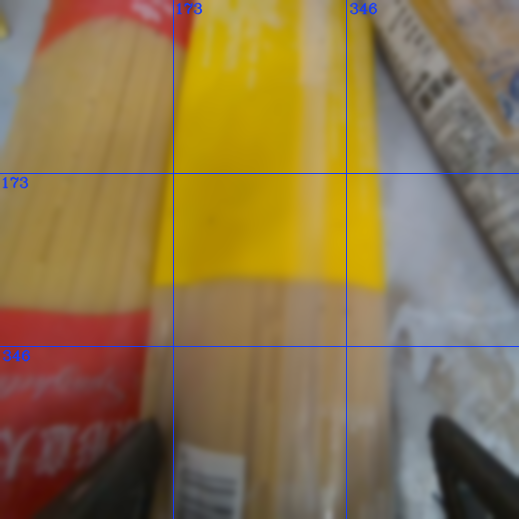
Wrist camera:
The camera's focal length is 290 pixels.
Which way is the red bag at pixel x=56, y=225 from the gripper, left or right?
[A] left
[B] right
A

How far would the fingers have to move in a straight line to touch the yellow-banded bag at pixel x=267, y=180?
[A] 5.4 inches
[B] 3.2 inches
B

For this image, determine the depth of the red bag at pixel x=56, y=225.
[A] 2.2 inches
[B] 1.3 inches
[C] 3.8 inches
C

